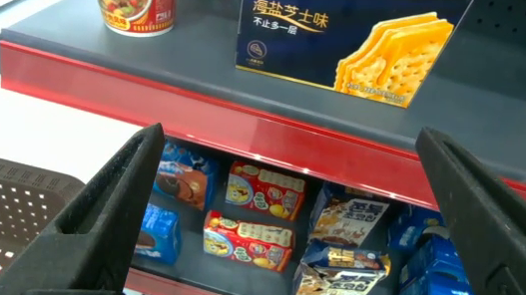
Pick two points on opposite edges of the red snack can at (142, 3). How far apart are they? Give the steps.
True span ≈ 6.0 cm
Edge pixels: (99, 3), (175, 3)
Span in pixels = 175 - 99 = 76 px
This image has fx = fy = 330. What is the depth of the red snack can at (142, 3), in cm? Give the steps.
Distance from the camera = focal length · true span / span in pixels = 330 · 6.0 / 76 = 26.1 cm
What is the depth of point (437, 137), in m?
0.12
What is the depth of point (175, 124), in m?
0.26
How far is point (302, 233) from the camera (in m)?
0.60
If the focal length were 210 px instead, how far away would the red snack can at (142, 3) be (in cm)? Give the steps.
Distance from the camera = focal length · true span / span in pixels = 210 · 6.0 / 76 = 16.6 cm
